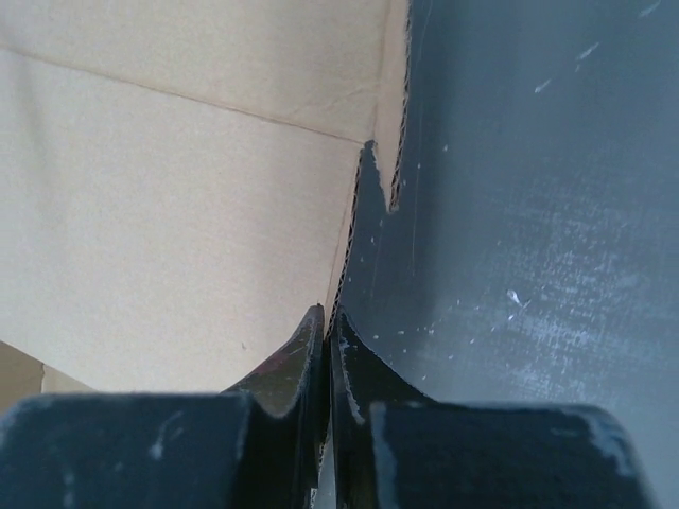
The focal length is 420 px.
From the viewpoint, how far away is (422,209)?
0.743ft

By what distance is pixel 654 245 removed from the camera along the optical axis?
0.194 meters

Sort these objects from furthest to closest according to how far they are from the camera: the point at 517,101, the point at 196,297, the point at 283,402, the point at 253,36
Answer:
the point at 196,297 > the point at 253,36 > the point at 517,101 > the point at 283,402

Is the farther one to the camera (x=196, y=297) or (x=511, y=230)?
(x=196, y=297)

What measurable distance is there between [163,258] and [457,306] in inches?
7.07

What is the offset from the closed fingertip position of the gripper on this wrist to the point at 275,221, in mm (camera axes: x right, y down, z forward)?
(-33, -41, 88)

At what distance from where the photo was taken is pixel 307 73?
21.9cm

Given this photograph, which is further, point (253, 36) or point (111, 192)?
point (111, 192)

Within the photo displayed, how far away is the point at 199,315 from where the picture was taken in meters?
0.259

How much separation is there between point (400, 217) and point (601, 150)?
101 mm

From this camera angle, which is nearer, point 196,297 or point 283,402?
point 283,402

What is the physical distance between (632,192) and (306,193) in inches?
6.32

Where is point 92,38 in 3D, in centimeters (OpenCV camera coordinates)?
(-14.9, -13.3, 24.8)

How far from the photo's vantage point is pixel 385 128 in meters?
0.222

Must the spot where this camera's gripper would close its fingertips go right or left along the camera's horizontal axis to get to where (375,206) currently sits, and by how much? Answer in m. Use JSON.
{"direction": "right", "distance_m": 0.024}

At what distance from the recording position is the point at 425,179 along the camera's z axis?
8.78 inches

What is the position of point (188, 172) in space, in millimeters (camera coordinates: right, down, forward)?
(-89, -51, 245)

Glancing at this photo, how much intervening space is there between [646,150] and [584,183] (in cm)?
2.9

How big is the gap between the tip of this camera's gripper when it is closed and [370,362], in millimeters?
55

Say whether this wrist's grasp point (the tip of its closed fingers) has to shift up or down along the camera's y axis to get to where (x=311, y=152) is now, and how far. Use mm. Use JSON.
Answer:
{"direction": "up", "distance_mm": 78}

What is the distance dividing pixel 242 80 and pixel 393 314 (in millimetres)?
157

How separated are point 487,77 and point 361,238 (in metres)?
0.105

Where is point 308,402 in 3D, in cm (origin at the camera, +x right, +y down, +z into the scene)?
(-0.5, 2.5, 7.1)

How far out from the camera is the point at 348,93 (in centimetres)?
21.7

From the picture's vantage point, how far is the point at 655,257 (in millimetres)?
195

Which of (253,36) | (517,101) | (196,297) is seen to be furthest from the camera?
(196,297)

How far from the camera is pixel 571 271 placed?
0.208 meters
